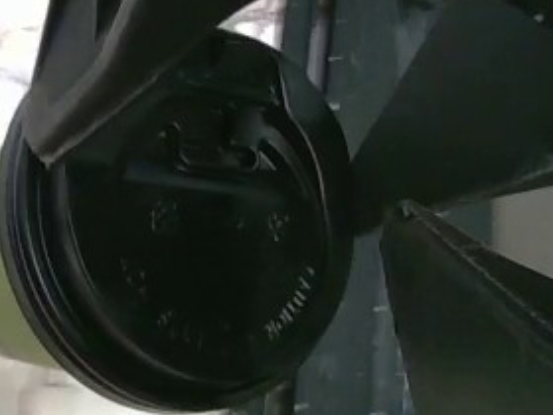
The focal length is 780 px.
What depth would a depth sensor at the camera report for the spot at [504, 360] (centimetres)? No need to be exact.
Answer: about 10 cm
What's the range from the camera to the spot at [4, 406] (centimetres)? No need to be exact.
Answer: about 25 cm
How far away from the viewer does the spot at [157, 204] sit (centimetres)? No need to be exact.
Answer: about 16 cm
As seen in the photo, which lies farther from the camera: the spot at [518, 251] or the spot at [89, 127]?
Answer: the spot at [518, 251]
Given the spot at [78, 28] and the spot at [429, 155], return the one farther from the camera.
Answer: the spot at [429, 155]
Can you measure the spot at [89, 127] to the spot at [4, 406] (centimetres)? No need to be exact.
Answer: about 15 cm
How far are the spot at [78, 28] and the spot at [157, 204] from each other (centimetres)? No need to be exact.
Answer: about 5 cm
